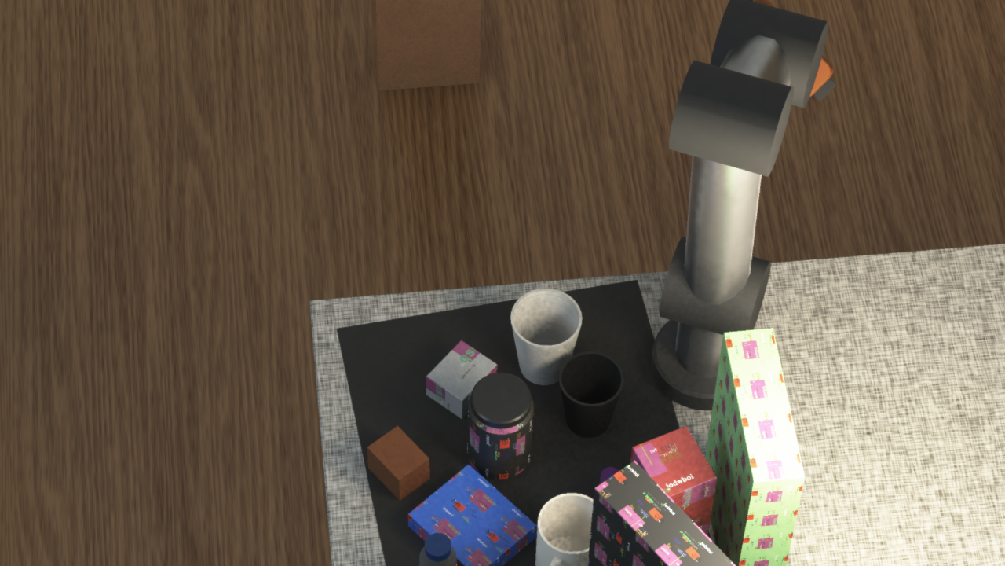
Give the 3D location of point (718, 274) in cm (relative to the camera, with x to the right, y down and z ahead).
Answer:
(24.3, -0.9, 313.6)

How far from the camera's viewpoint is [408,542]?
3.240 meters

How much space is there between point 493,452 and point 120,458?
3.897ft

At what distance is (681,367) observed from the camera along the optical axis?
334.2 centimetres

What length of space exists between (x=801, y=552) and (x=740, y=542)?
205 millimetres

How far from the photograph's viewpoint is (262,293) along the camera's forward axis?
4.449m

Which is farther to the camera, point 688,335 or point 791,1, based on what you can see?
point 791,1

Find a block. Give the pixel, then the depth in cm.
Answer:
[398,463], 324.6 cm

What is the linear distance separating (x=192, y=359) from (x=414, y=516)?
122.2 cm

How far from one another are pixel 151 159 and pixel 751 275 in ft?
5.444

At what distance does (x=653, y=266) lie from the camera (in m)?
4.491

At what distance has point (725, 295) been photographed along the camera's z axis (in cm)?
318.3

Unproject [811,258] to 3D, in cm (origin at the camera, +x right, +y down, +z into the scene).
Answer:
(50.1, -4.0, 450.6)

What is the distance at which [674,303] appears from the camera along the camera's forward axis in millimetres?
3214

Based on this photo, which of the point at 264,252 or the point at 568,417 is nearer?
the point at 568,417

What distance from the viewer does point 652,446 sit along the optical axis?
3075 millimetres

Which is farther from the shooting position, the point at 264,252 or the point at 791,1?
the point at 791,1

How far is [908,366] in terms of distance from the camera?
3391 millimetres
